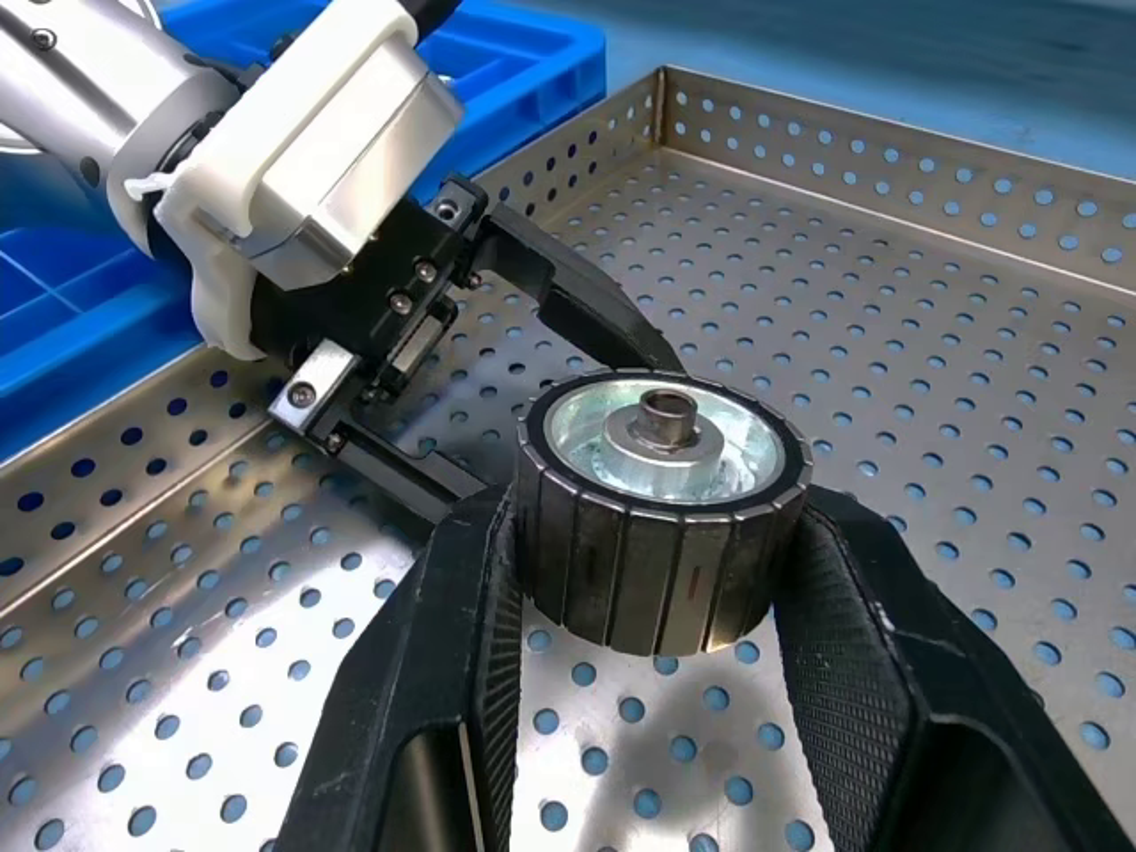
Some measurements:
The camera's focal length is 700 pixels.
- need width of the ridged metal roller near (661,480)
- ~3.3 centimetres
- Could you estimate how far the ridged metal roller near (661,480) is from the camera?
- ~7.9 centimetres
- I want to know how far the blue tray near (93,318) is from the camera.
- ~19.2 centimetres
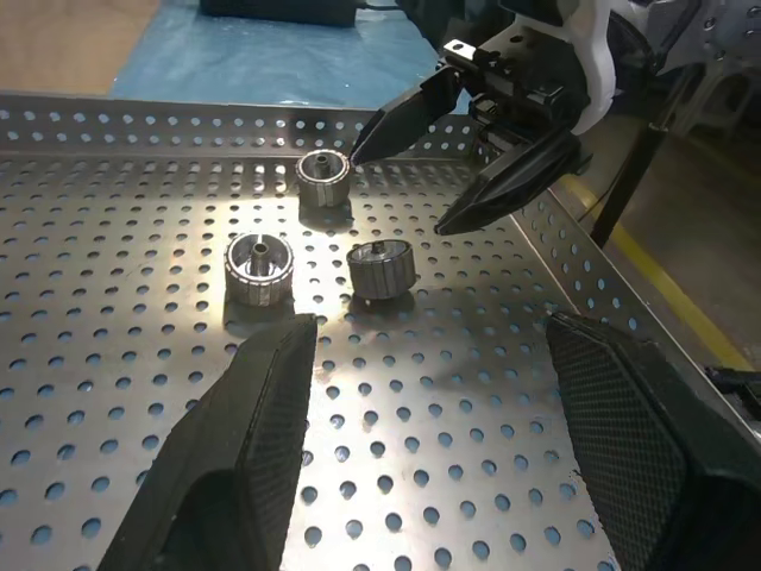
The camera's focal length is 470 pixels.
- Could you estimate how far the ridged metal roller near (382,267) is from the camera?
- ~23.9 centimetres
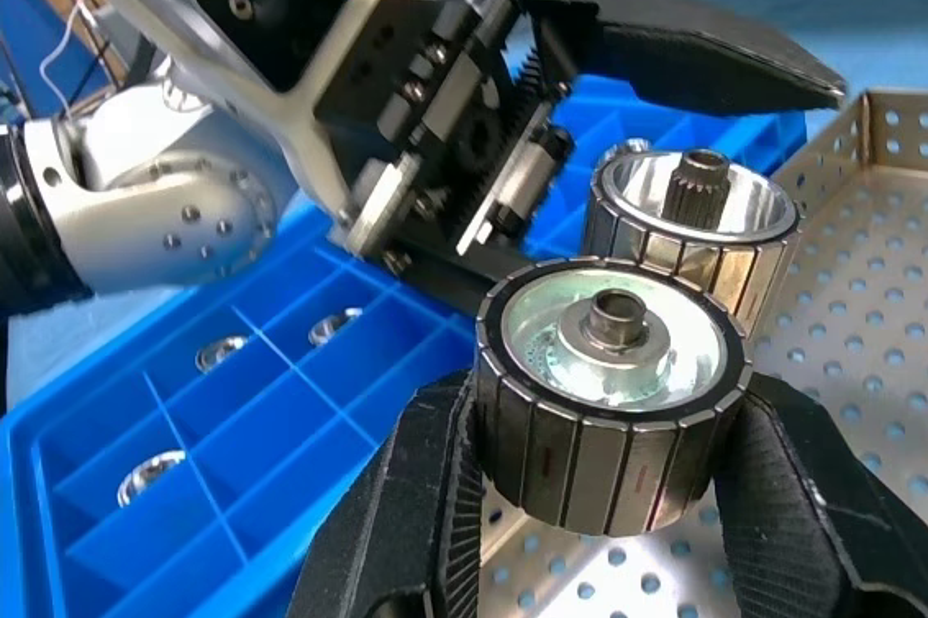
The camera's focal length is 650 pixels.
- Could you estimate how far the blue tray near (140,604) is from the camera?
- ~21.5 centimetres
